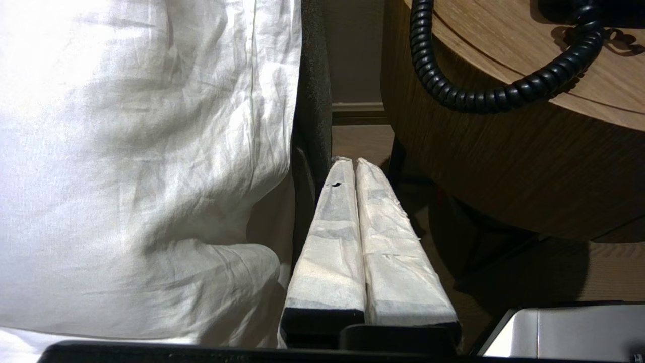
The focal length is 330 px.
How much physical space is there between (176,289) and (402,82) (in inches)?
9.86

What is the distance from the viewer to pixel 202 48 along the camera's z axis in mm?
216

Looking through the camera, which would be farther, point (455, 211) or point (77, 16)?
point (455, 211)

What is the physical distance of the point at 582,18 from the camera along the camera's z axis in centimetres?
20.6

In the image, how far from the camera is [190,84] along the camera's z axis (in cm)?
20.1

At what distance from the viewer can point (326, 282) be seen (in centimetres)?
7.8

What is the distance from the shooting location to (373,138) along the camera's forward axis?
94.7 cm

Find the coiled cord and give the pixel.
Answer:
[483,93]

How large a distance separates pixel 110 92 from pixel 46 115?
28mm

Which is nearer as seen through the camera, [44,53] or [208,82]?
[44,53]

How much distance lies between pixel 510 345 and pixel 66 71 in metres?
0.531

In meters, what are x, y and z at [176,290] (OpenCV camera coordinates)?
(-0.077, 0.055, 0.169)

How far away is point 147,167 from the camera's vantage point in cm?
16.8

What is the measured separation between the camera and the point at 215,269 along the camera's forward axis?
192 millimetres

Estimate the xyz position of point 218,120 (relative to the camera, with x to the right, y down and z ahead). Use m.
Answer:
(-0.071, -0.043, 0.216)

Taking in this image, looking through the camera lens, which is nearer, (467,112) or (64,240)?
(64,240)

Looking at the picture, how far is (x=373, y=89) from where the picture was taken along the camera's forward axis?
852 millimetres

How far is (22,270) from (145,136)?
0.260 ft
